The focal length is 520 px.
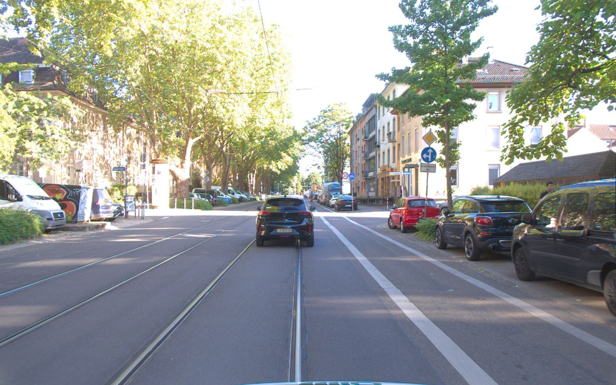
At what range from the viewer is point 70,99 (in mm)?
49049

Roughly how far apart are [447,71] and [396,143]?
40.0m

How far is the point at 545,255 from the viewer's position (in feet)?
29.4

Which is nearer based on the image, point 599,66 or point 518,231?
point 518,231

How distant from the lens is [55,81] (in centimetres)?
4820

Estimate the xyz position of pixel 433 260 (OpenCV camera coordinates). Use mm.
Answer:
(2946, 1668, 12636)

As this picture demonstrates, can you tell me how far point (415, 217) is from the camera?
21154mm

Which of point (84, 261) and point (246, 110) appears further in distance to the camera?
point (246, 110)

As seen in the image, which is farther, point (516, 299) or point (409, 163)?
point (409, 163)

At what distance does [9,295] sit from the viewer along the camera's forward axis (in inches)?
322

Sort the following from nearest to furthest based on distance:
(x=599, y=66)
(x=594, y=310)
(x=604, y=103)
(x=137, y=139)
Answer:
(x=594, y=310)
(x=599, y=66)
(x=604, y=103)
(x=137, y=139)

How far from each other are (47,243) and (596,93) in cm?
1971

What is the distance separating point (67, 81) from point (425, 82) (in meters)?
42.6

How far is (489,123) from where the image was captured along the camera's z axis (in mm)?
42186

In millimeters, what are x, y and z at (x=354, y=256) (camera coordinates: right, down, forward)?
(1052, 1616, 13151)

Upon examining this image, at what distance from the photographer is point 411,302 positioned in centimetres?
763

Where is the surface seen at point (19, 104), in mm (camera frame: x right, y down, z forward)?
(-22528, -6231, 39711)

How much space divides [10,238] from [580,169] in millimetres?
20451

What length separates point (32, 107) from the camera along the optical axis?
41.1m

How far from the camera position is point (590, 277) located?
7.68 metres

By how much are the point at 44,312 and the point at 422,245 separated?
484 inches

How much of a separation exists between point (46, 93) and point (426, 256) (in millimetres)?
44215

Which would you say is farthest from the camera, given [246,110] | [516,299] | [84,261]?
[246,110]
